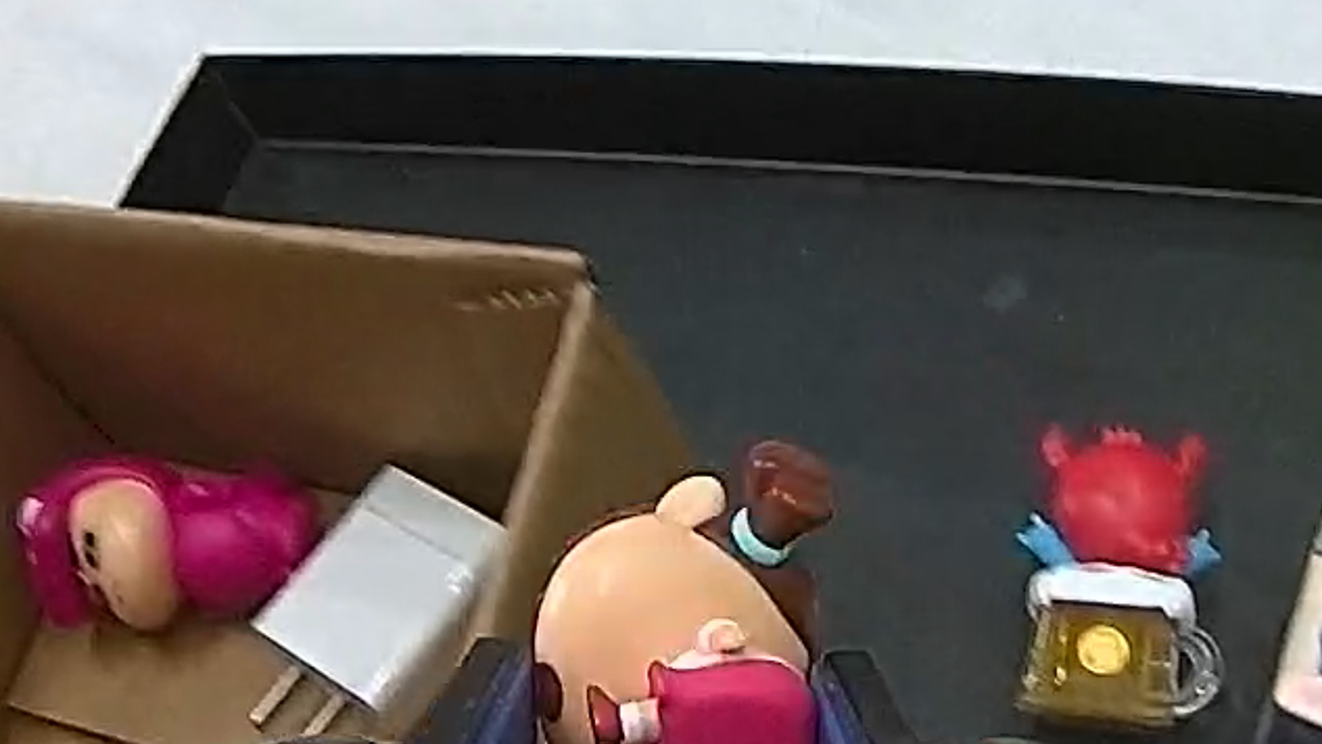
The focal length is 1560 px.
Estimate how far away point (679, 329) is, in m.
0.371
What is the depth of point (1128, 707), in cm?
27.8
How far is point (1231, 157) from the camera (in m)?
0.347
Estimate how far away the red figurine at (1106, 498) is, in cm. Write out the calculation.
True span ≈ 3.0 cm
Opposite edges: (1049, 493), (1197, 506)
Span in the image = sqrt((1197 - 1049)^2 + (506 - 493)^2) = 149 px
Depth = focal length * true span / span in the image = 1560 * 3.0 / 149 = 31.4 cm
